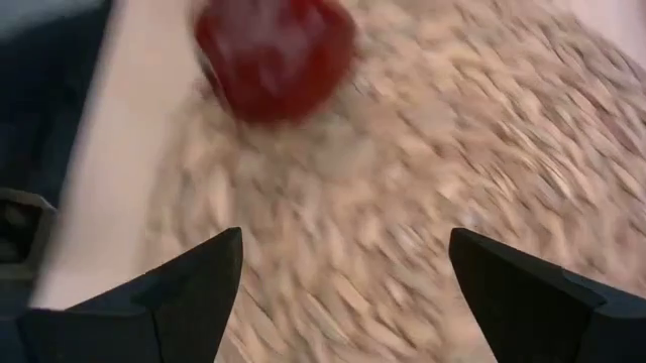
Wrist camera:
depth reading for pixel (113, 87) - 22.9 cm
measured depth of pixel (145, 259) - 19.5 cm
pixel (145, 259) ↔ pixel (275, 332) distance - 8.9 cm
